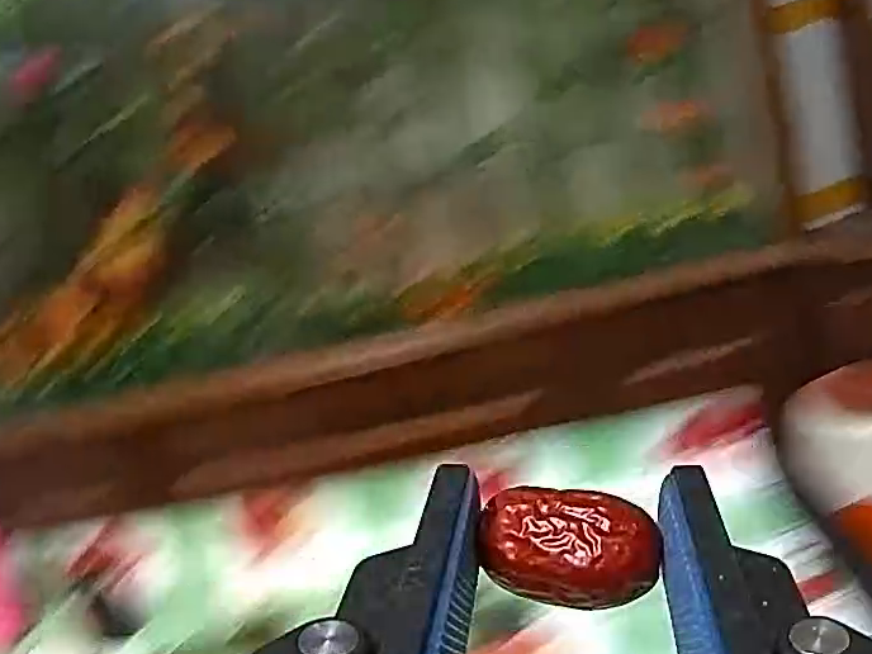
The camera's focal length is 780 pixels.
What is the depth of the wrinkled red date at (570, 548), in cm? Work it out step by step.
True span ≈ 1.7 cm
Edges: (566, 608), (574, 490)
Span in the image = √((574 - 566)² + (608 - 490)²) = 118 px
Distance = focal length · true span / span in the image = 780 · 1.7 / 118 = 11.2 cm
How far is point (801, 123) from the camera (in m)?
1.483
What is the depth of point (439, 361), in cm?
131.9
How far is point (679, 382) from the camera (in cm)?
140.9
